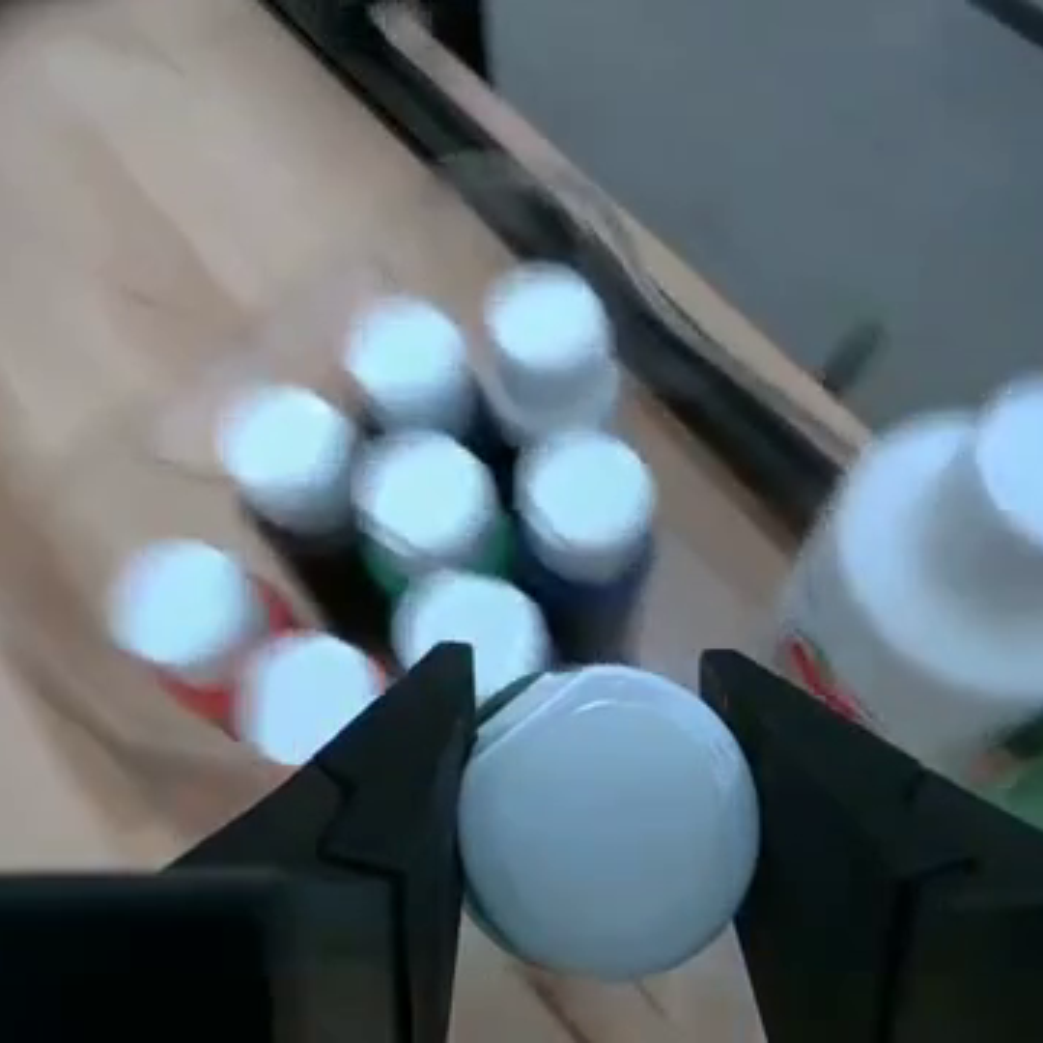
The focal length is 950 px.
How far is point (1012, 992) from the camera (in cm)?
4.9
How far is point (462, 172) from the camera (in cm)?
38.1
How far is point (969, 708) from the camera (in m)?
0.155
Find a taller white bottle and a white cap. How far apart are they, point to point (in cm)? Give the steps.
Taller white bottle: pixel (986, 592), depth ≈ 14.7 cm
White cap: pixel (604, 812), depth ≈ 8.2 cm
Difference in the image plane ≈ 6.8 cm
Depth difference = 14.7 - 8.2 = 6.5 cm
Distance = √(difference in the image plane² + depth difference²) = √(6.8² + 6.5²) = 9.4 cm
